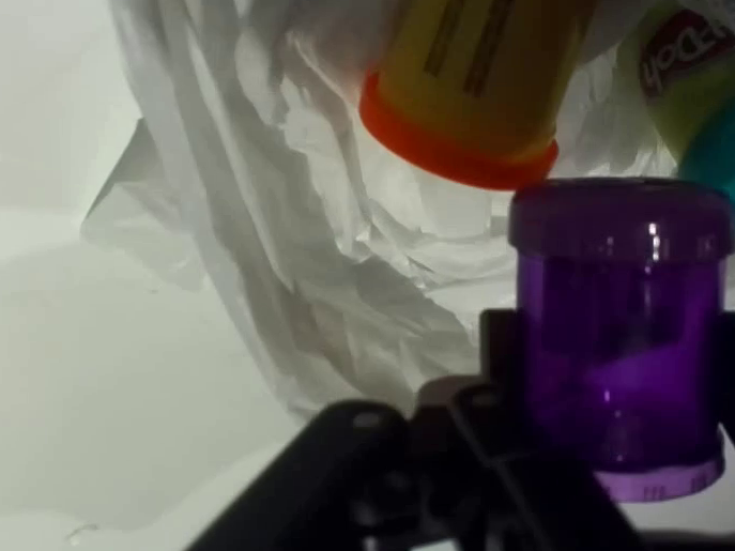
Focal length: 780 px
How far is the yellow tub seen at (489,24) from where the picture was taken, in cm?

16.4cm or so.

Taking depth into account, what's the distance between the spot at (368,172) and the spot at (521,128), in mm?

Straight line: 57mm.

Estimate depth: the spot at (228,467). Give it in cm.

Somewhere near 33.2cm.

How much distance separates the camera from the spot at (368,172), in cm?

I'd estimate 22.0cm.

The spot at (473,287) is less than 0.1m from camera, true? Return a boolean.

False

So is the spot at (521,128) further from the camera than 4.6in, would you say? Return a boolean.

True

